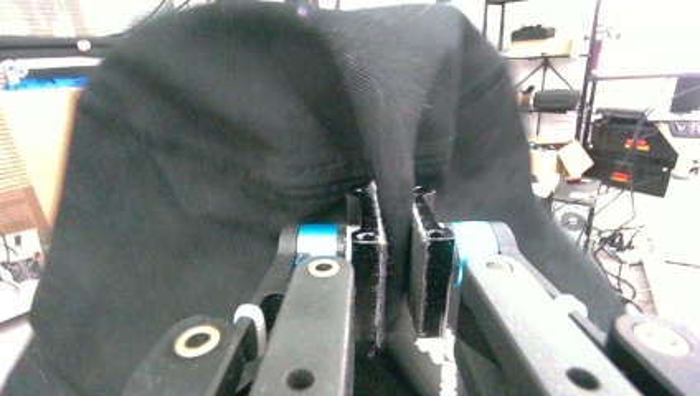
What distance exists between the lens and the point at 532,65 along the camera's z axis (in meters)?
2.73

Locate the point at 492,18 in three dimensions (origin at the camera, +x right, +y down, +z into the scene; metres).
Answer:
(1.106, -1.384, 2.735)

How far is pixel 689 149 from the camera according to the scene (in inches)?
36.49

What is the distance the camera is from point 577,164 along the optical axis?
7.036 feet

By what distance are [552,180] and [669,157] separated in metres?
1.01

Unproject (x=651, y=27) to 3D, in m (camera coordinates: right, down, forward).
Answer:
(0.964, -0.548, 1.135)

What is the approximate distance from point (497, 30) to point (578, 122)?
3.167 ft

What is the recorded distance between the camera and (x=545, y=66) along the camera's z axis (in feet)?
8.73

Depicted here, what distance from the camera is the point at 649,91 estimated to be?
7.362ft

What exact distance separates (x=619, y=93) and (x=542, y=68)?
0.55 meters

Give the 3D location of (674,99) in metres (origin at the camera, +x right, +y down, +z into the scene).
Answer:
(1.133, -0.345, 1.239)

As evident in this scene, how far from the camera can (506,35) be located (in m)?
2.72

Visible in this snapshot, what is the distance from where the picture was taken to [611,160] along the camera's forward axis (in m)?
2.16

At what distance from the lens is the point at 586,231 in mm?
1366

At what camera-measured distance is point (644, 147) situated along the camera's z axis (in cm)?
200.1

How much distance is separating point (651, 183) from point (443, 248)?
101.30 inches

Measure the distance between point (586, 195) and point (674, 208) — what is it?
27.8 cm
